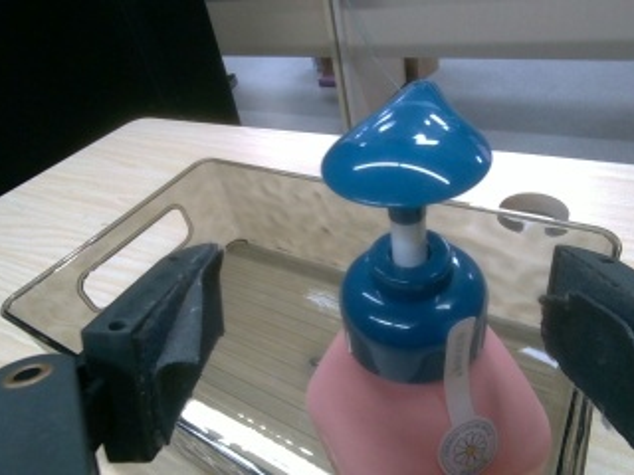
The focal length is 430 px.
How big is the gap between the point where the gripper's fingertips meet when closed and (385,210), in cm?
14.8

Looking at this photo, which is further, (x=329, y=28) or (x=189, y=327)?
(x=329, y=28)

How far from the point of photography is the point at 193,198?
1.026ft

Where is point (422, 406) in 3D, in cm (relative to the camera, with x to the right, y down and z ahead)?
(2.7, 4.2, 10.6)

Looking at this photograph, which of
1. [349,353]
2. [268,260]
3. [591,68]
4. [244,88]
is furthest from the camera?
[244,88]

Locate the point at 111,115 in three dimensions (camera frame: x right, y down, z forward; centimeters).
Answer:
(-55.8, -33.3, 120.8)

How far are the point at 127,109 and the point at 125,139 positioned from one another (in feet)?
2.528

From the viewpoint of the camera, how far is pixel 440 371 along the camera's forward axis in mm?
102

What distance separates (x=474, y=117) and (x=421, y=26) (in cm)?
50.9

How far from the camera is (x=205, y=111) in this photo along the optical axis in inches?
54.15

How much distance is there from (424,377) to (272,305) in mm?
201

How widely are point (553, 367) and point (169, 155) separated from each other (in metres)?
0.450

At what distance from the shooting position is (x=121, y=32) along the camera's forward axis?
1.197m

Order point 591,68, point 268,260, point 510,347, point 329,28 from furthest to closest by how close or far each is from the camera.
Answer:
point 591,68, point 329,28, point 268,260, point 510,347

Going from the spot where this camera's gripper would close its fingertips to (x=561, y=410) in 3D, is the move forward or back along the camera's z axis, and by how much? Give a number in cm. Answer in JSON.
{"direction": "forward", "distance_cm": 9.0}

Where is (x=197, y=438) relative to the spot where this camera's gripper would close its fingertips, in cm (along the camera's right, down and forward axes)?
(-5.6, 6.2, 3.7)

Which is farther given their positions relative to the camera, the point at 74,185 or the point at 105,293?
the point at 74,185

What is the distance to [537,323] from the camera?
238 millimetres

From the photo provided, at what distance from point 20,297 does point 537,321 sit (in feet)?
0.916

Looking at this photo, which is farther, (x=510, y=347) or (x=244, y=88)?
(x=244, y=88)

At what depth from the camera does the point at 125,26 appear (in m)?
1.211

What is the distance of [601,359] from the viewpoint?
7.7cm

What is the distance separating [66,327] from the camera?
0.253 metres

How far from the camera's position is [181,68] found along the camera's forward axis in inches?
51.27

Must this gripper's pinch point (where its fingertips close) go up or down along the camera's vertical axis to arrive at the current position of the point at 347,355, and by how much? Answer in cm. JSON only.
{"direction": "down", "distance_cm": 2.7}

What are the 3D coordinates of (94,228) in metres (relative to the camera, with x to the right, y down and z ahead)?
(-0.210, -0.008, 0.418)

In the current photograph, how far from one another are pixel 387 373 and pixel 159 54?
1.397 meters
